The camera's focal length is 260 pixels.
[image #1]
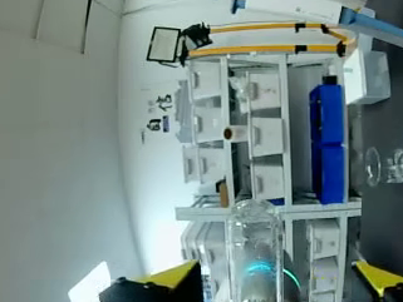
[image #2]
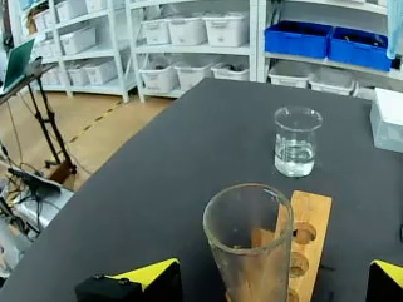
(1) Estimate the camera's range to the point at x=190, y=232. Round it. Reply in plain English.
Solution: Roughly 0.3 meters.
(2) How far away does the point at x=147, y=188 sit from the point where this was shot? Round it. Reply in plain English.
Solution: I'd say 0.4 meters.
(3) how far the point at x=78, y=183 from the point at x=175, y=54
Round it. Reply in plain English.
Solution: Around 1.5 meters, point to point.
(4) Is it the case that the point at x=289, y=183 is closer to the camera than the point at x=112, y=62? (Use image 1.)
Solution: yep
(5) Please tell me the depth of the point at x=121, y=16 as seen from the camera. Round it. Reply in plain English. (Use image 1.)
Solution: It's 2.7 meters away.
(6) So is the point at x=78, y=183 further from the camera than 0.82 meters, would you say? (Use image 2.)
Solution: yep
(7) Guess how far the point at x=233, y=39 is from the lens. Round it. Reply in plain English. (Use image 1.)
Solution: 2.2 meters, roughly.
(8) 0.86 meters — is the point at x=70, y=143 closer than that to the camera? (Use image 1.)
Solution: nope
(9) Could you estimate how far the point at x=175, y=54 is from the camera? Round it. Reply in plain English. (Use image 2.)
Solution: It's roughly 2.4 meters from the lens.
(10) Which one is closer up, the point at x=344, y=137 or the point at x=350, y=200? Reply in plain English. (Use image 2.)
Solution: The point at x=350, y=200, it seems.
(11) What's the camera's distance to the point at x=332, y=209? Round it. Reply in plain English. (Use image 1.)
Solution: 1.7 meters.
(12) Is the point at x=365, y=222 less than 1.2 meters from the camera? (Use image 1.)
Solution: yep
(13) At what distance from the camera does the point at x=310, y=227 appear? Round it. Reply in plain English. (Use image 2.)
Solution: About 0.2 meters from the camera.
